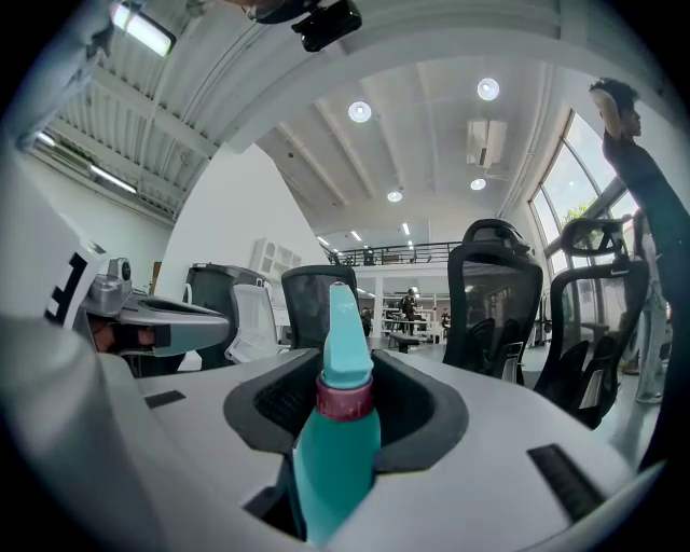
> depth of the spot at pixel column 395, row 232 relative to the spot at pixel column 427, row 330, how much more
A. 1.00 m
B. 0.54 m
A
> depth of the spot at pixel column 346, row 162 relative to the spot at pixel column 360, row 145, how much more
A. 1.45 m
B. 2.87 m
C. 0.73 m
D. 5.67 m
C
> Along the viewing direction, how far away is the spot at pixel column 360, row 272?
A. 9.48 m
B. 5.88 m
B
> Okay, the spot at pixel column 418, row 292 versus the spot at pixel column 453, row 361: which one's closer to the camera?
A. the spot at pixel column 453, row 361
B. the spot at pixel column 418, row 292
A
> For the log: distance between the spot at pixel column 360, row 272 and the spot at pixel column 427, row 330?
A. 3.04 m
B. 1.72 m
A
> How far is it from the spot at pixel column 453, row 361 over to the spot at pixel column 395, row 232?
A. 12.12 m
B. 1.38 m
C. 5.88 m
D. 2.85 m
C
